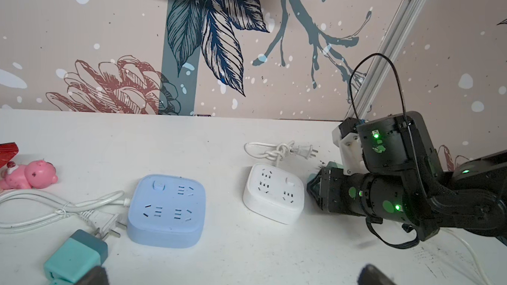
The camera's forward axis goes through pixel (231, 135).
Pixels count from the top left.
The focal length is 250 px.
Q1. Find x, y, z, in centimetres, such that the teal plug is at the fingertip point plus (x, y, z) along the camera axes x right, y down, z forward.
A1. (-15.5, 6.8, 16.9)

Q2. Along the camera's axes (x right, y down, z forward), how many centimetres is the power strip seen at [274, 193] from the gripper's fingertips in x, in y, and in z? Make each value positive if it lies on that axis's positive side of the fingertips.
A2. (7.1, 4.2, 32.0)

